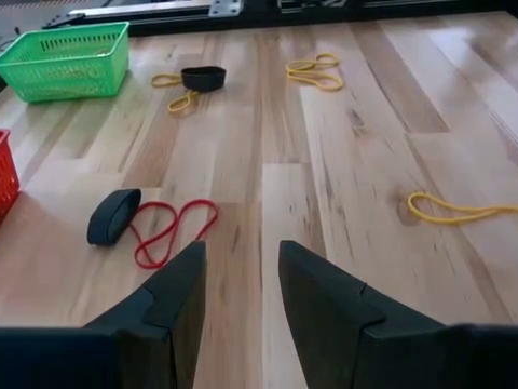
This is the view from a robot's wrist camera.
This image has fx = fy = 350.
(1) Does the end effector have to travel left to line up with the green basket at (x=65, y=64)? True or false?
Solution: True.
(2) How much up-down offset separates the green basket at (x=65, y=64) from the TCP's approach line in the tool frame? (in cm)
Solution: 6.3 centimetres up.
(3) how far is the green basket at (x=65, y=64) in front of gripper along the direction its pointing
(in cm)
Solution: Approximately 33.5 centimetres.
